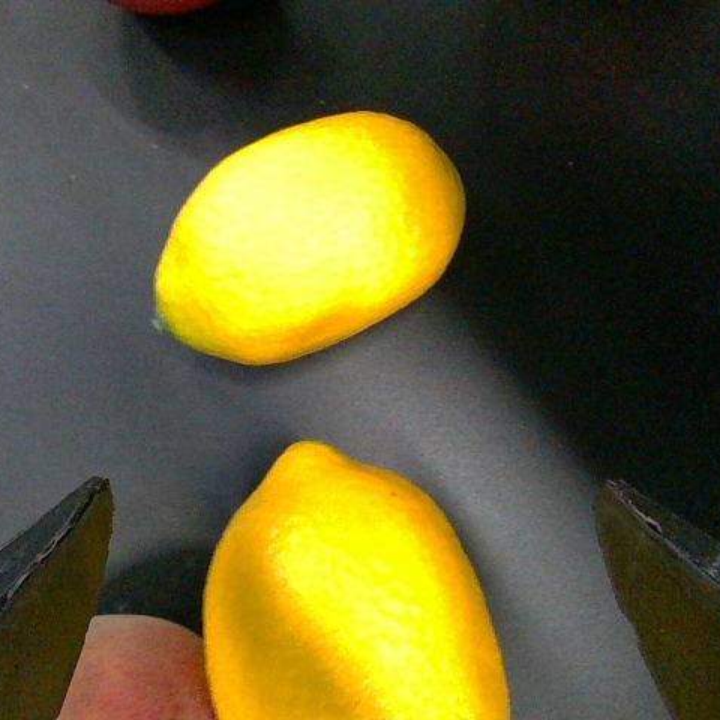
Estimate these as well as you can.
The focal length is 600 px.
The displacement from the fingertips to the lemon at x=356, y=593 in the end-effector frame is 0.3cm right, 2.6cm down and 0.2cm forward.
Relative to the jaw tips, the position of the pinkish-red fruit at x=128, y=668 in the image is lower.
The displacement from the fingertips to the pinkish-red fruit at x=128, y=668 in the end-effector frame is 4.4cm left, 4.5cm down and 0.1cm back.
